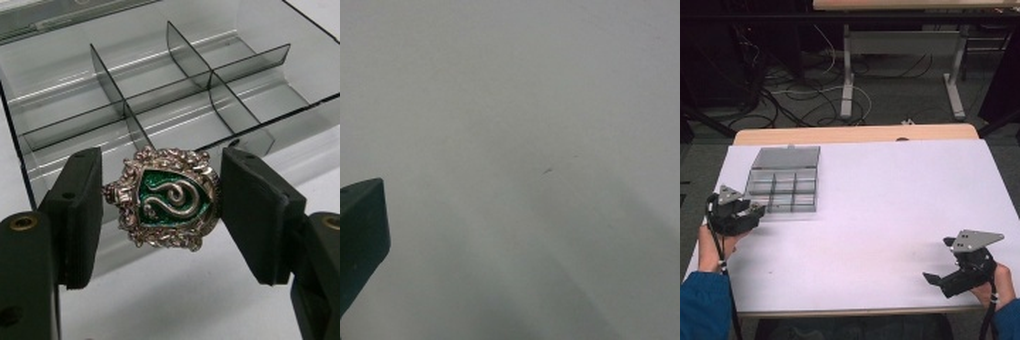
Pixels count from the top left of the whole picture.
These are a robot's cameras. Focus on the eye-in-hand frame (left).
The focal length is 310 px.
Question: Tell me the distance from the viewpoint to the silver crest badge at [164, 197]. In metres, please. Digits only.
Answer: 0.091

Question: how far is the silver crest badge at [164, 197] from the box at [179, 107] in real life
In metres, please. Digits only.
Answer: 0.121

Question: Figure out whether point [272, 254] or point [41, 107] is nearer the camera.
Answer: point [272, 254]

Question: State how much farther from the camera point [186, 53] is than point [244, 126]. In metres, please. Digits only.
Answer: 0.028

